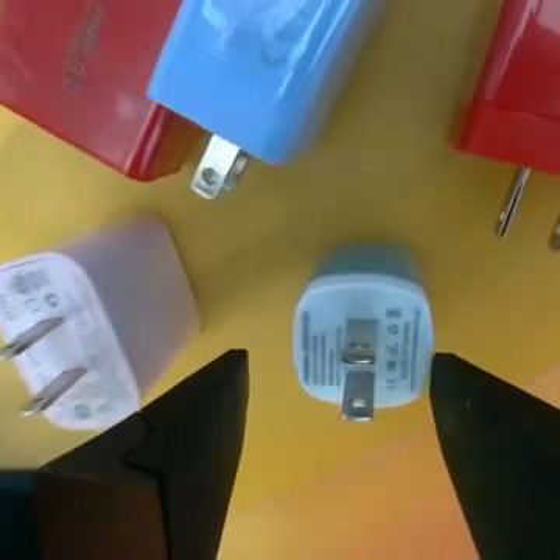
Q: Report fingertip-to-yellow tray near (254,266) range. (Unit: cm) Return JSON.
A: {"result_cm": 4.8}
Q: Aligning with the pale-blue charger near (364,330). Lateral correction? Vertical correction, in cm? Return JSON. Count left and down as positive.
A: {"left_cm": -0.6, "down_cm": -1.0}
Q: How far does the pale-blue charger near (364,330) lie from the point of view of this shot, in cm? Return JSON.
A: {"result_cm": 10.7}
